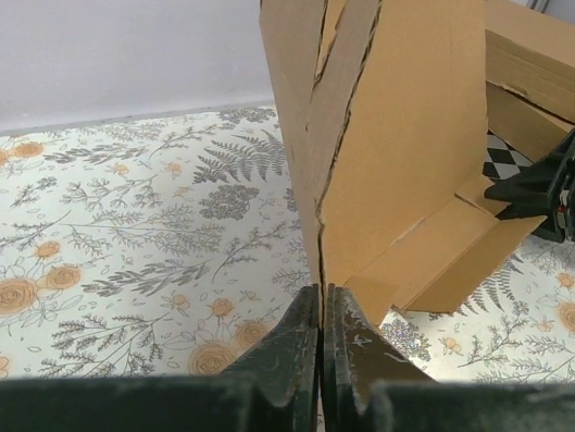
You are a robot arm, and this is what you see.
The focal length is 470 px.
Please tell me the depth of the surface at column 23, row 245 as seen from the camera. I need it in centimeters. The camera is separated from the surface at column 23, row 245 by 45.4 cm.
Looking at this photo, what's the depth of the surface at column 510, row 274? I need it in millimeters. The surface at column 510, row 274 is at a depth of 486 mm.
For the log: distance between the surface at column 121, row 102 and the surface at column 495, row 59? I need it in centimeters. The estimated distance from the surface at column 495, row 59 to the surface at column 121, row 102 is 50.5 cm.
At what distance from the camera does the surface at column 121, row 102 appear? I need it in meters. The surface at column 121, row 102 sits 0.640 m from the camera.
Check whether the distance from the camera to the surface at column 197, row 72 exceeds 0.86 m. no
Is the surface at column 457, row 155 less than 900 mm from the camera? yes
